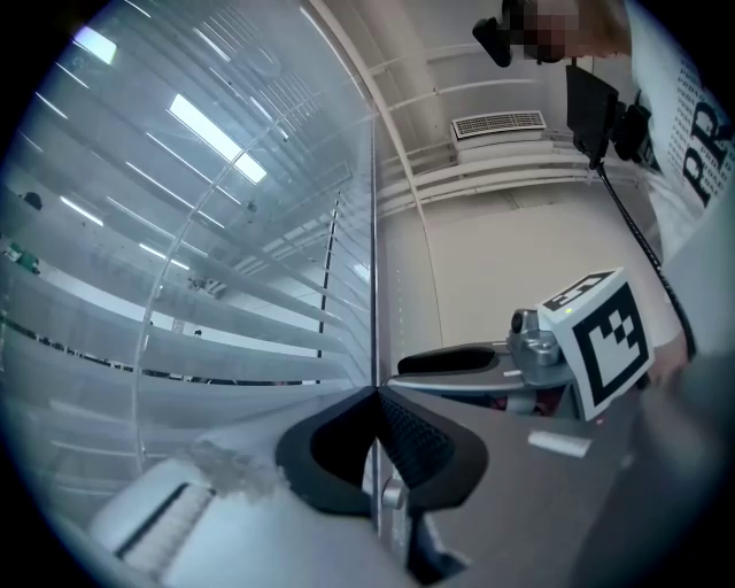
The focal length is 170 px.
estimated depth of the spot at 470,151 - 1.18m.
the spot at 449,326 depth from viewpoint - 1.31m.
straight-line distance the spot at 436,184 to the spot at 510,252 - 0.96m.
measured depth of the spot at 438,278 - 1.51m.
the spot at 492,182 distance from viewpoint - 1.29m.
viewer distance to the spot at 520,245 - 1.32m.
